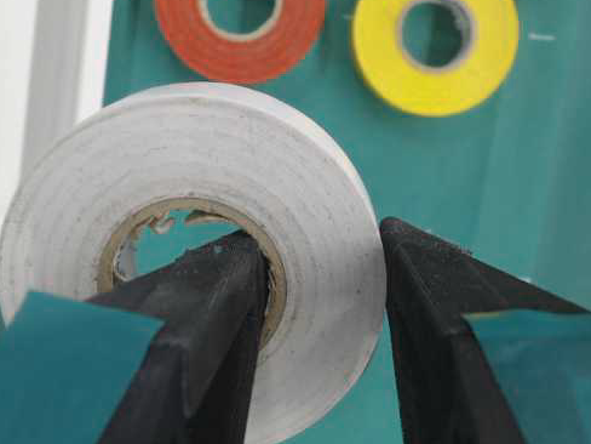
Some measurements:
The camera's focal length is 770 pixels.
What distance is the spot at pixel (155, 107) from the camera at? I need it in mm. 132
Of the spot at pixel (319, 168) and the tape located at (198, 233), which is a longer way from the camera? tape located at (198, 233)
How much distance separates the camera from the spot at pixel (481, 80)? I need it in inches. 14.0
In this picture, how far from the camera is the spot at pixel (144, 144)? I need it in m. 0.135
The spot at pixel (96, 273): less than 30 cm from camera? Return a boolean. True
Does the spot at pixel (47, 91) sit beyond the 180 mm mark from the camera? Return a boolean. True
